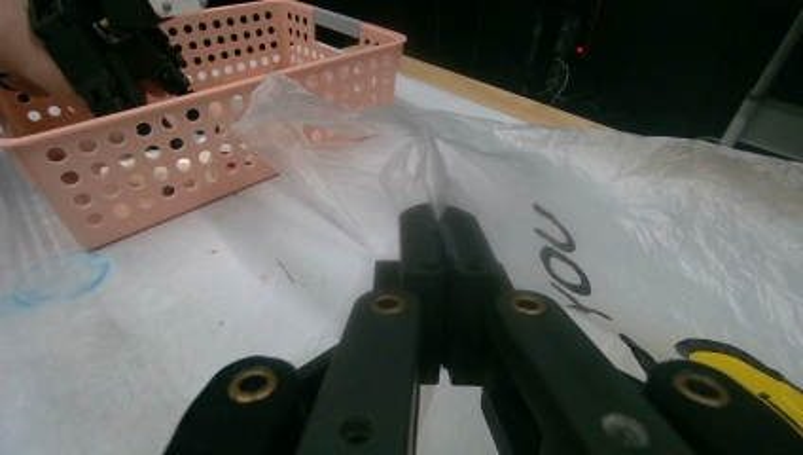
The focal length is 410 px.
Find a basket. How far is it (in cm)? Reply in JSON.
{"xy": [124, 167], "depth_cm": 24.6}
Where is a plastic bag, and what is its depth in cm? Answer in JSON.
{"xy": [642, 226], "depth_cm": 25.0}
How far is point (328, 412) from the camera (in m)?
0.051
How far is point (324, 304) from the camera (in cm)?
23.1
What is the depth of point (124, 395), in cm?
18.8
